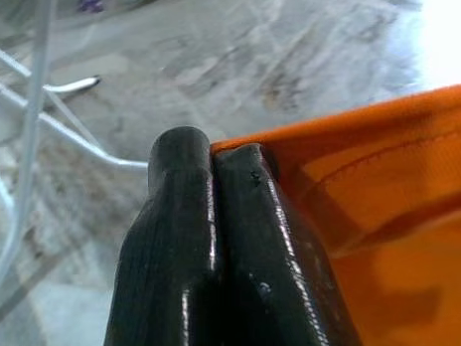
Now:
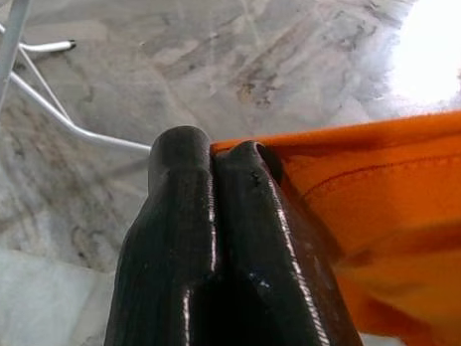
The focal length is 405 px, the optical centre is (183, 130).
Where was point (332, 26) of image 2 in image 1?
[350, 20]
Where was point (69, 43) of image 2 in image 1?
[93, 79]
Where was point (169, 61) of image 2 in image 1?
[191, 81]
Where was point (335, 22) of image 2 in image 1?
[352, 16]
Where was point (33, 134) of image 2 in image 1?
[70, 170]
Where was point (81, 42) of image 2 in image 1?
[105, 76]
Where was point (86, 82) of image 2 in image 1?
[114, 113]
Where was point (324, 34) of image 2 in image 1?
[343, 29]
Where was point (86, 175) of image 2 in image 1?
[125, 202]
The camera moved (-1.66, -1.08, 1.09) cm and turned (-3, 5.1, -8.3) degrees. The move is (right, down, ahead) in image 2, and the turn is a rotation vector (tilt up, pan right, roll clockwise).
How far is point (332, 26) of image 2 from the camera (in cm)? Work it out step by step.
Match in image 1: (350, 20)
Lens distortion: small
With the camera's turn undone = (350, 20) rotated by (3, -5.1, 8.3) degrees = (326, 23)
Shift in x = 326 − 332 = -6 px, too small to triangulate
Depth by eye ≈ 147.5 cm
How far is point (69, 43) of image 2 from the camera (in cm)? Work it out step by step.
Match in image 1: (93, 79)
Lens distortion: small
With the camera's turn undone = (93, 79) rotated by (3, -5.1, 8.3) degrees = (64, 40)
Shift in x = 64 − 69 = -5 px, too small to triangulate
Depth by eye ≈ 121.7 cm
